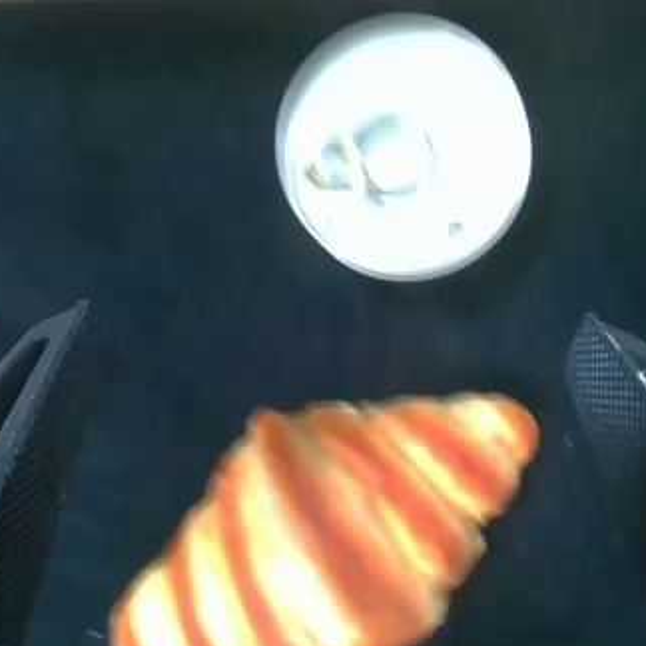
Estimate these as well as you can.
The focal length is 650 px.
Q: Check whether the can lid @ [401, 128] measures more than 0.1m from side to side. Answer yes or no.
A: no
